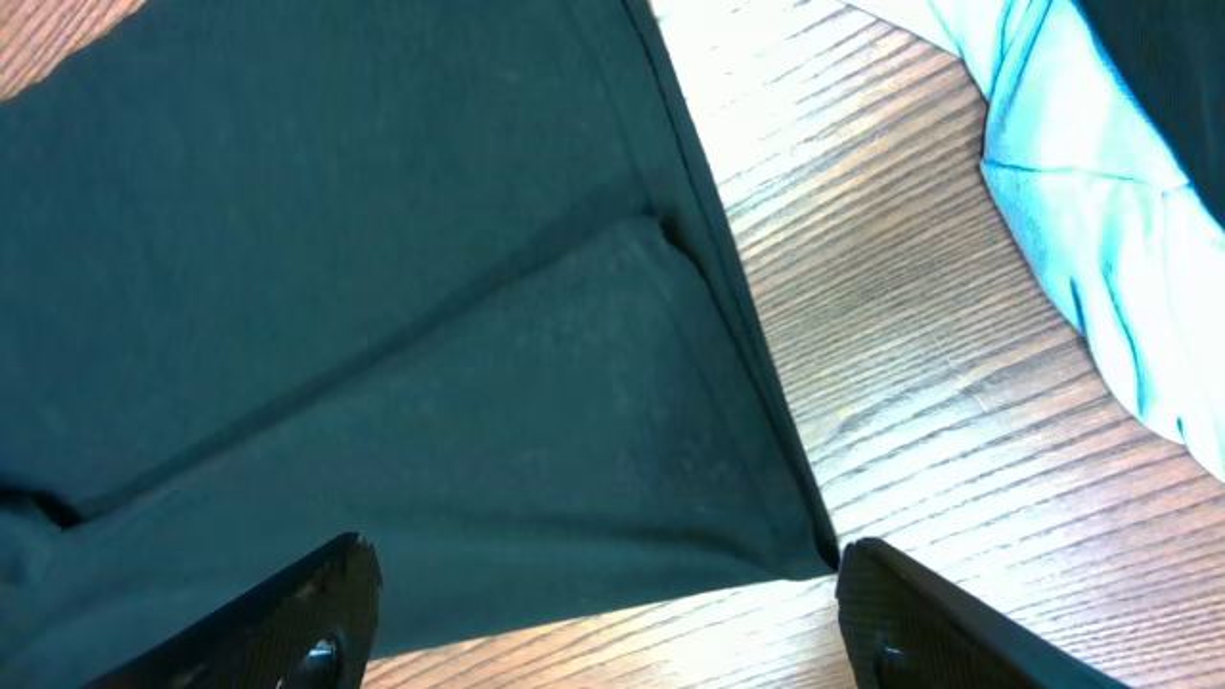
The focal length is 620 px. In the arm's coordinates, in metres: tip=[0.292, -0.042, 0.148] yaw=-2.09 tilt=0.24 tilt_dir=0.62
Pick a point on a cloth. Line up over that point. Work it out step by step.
Cloth: at (1120, 238)
Going straight down, the gripper lands at: (698, 305)
Offset right in the image ≈ 0.126 m
Offset up in the image ≈ 0.035 m
Image right, in the arm's axes = (cos(yaw), sin(yaw)) = (cos(-2.09), sin(-2.09)) = (-0.496, -0.868)
Image up, in the arm's axes = (-sin(yaw), cos(yaw)) = (0.868, -0.496)
Move = offset right * image right + offset up * image up = 0.126 * (-0.496, -0.868) + 0.035 * (0.868, -0.496) = (-0.032, -0.127) m
New position = tip + move = (0.292, -0.042) + (-0.032, -0.127) = (0.260, -0.169) m
Length of the move = sqrt((-0.032)^2 + (-0.127)^2) = 0.131 m
Lined up before moving (within 0.02 m)? 0.131 >= 0.02, so no
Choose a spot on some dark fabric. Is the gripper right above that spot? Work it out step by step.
Dark fabric: at (1158, 35)
Going straight down, the gripper lands at: (698, 305)
Offset right in the image ≈ 0.121 m
Offset up in the image ≈ 0.090 m
Image right, in the arm's axes = (cos(yaw), sin(yaw)) = (cos(-2.09), sin(-2.09)) = (-0.496, -0.868)
Image up, in the arm's axes = (-sin(yaw), cos(yaw)) = (0.868, -0.496)
Move = offset right * image right + offset up * image up = 0.121 * (-0.496, -0.868) + 0.090 * (0.868, -0.496) = (0.018, -0.150) m
New position = tip + move = (0.292, -0.042) + (0.018, -0.150) = (0.310, -0.192) m
Length of the move = sqrt(0.018^2 + (-0.150)^2) = 0.151 m
Lined up (within 0.02 m)? 0.151 >= 0.02, so no
